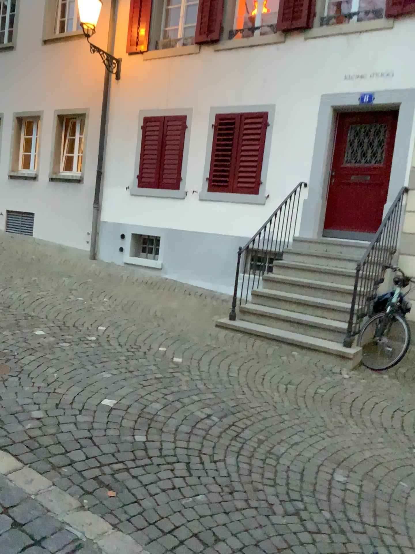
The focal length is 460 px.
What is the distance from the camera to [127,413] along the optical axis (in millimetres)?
3109

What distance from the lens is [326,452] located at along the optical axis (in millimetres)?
3039

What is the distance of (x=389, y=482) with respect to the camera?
2799 millimetres

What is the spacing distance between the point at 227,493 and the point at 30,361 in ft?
6.74

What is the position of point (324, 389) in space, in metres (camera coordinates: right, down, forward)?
(1.08, 1.09, 4.22)

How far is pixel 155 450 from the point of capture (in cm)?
271

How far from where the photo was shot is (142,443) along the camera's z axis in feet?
9.06

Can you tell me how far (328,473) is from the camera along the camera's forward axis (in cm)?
278

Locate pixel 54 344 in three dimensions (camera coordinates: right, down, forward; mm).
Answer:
(-1399, 670, 4203)

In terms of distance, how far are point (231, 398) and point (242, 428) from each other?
505mm

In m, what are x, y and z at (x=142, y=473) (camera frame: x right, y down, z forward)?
(-0.34, 1.09, 2.46)

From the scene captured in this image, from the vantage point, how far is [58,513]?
204cm

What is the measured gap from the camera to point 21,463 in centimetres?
235

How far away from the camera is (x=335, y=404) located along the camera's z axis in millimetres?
3891

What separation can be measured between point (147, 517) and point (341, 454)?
4.87ft
